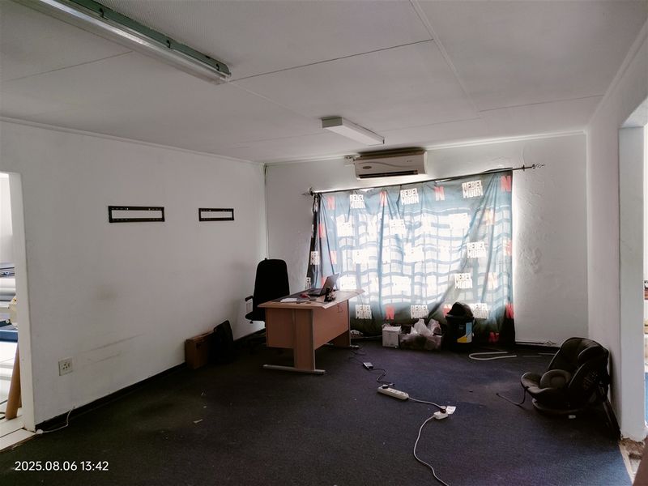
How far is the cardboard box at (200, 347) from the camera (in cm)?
569.0
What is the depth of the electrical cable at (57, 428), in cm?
417.9
